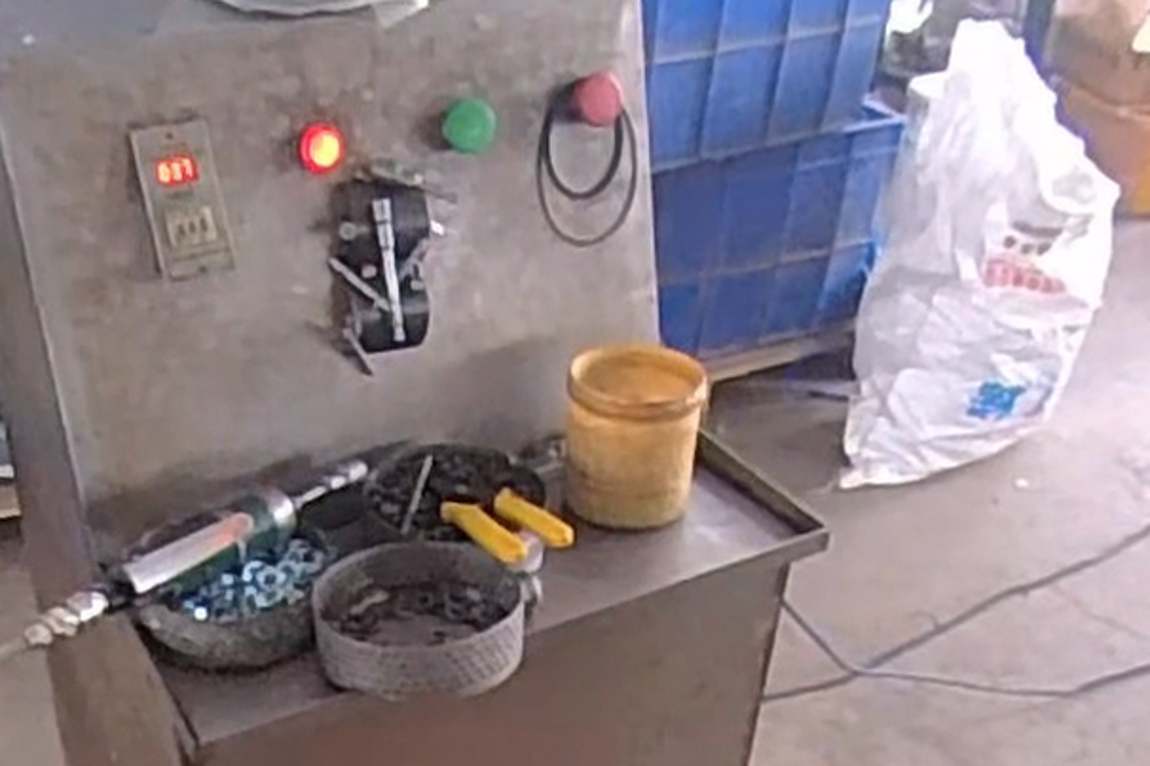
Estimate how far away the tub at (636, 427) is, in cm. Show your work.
Endpoints: (636, 343), (636, 532)
True size ≈ 14.6 cm
Size in the image = 532 − 343 = 189 px
Focal length ≈ 1350 px
Distance = focal length × true size ÷ size in the image = 1350 × 14.6 ÷ 189 = 104.3 cm
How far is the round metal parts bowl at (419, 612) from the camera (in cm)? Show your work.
Endpoints: (311, 620), (528, 620)
True size ≈ 14.3 cm
Size in the image = 528 − 311 = 217 px
Distance = focal length × true size ÷ size in the image = 1350 × 14.3 ÷ 217 = 89.0 cm
